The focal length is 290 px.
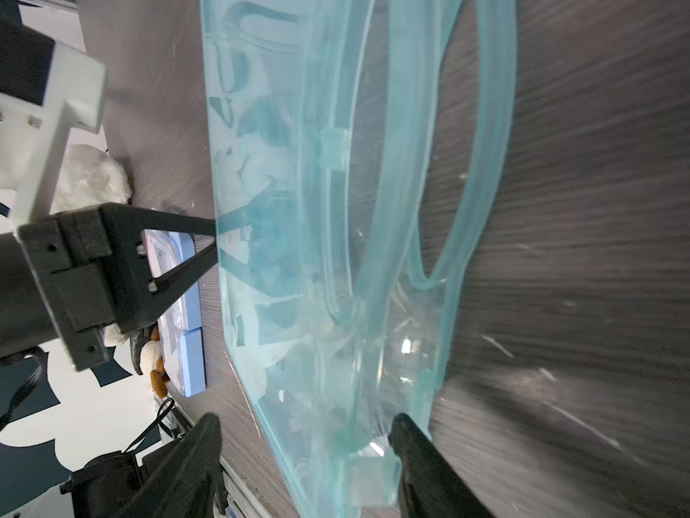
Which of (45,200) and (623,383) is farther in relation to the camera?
(45,200)

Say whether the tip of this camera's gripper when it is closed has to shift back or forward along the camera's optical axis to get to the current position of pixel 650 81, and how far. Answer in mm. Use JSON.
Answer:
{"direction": "back", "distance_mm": 27}

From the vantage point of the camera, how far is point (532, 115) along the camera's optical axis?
3.19 inches

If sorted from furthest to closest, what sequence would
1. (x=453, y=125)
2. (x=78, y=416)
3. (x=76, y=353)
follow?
(x=78, y=416) → (x=76, y=353) → (x=453, y=125)

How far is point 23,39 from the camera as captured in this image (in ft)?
0.36

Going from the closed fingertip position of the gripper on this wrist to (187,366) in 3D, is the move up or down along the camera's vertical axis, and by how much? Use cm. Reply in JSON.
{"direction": "down", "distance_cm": 5.8}

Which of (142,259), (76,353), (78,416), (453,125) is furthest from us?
(78,416)

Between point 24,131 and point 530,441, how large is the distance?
235 millimetres

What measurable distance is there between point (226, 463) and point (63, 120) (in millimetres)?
346

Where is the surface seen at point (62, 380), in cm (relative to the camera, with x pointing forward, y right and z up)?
(50.7, -55.5, -22.2)

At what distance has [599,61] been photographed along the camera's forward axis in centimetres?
7.2

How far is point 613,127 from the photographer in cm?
7.2

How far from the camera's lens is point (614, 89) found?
0.232 ft

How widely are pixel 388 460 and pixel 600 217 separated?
110 mm

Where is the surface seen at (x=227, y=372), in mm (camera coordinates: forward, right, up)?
(273, -116, -104)

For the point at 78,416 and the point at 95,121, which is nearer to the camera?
the point at 95,121

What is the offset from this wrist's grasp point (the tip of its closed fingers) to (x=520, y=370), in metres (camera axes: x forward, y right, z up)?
(0.000, 0.063, 0.020)

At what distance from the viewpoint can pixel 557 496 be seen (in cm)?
9.4

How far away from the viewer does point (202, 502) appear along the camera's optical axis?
75 mm

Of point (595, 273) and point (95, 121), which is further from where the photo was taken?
point (95, 121)

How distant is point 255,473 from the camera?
26.7 centimetres

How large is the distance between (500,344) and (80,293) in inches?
6.40

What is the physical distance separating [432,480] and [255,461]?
25.3 centimetres

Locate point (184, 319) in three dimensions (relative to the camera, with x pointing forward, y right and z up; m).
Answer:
(0.285, -0.168, -0.059)

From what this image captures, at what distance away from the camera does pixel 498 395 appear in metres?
0.10

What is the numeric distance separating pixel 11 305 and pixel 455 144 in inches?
7.57

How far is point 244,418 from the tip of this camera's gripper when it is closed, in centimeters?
20.7
